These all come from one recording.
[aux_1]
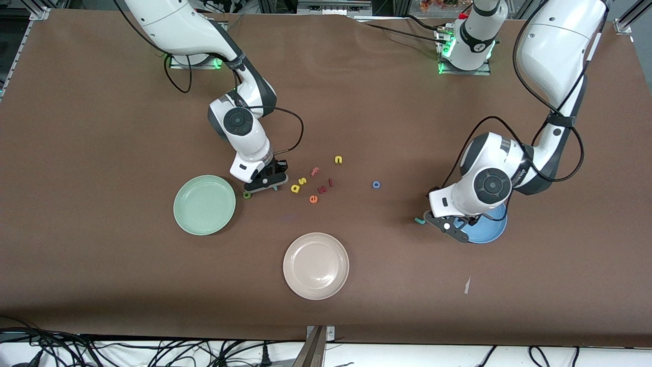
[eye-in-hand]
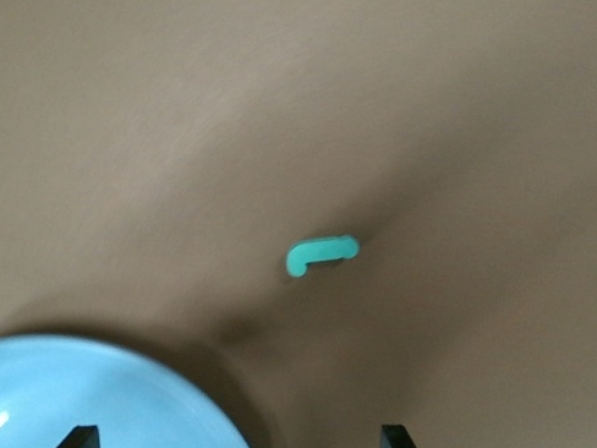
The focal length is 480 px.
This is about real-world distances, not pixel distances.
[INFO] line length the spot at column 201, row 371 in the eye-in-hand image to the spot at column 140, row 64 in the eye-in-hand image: 6 inches
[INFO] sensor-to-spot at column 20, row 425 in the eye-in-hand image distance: 9 inches
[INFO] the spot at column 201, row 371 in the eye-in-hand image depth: 9 inches
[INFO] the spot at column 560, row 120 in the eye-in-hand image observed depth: 9 inches
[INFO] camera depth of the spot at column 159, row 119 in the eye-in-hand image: 8 inches
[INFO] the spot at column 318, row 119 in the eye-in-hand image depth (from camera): 8 inches
